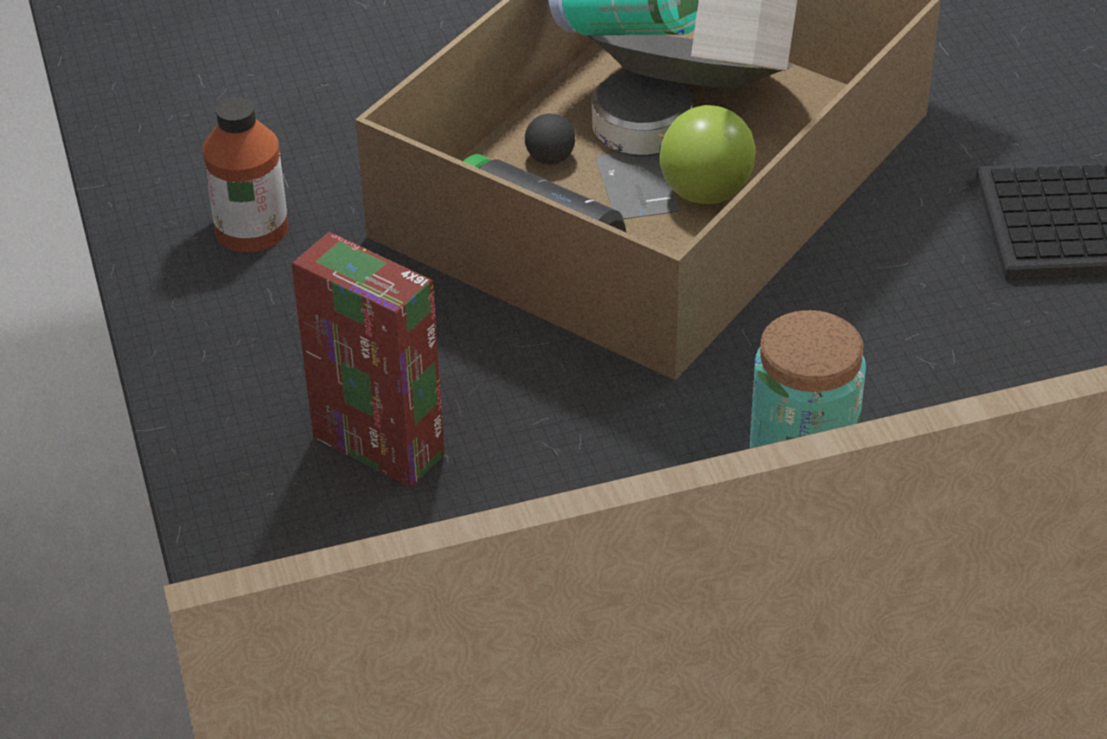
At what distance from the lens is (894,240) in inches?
72.31

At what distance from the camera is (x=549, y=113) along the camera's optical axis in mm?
1894

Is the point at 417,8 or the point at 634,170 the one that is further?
the point at 417,8

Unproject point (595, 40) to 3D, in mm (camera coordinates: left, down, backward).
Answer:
(-35, -274, -1887)

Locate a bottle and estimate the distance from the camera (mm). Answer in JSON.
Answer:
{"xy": [245, 179], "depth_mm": 1786}

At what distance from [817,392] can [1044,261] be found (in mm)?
354

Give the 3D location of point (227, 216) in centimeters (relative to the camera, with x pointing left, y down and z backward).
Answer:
(26.1, -12.2, -181.6)

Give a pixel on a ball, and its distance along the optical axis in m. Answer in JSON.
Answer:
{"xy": [549, 138], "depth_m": 1.879}

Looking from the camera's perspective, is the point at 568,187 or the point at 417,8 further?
the point at 417,8

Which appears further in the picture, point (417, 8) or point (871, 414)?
point (417, 8)

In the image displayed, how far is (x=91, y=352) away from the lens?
2.800 meters

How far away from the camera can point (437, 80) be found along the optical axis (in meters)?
1.836

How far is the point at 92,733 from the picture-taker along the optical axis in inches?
93.57

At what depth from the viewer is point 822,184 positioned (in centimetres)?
181.6

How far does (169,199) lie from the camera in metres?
1.888

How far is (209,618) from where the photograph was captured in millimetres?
1269

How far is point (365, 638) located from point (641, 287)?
45.7cm

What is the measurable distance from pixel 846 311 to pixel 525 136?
12.48 inches

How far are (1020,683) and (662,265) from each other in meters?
0.391
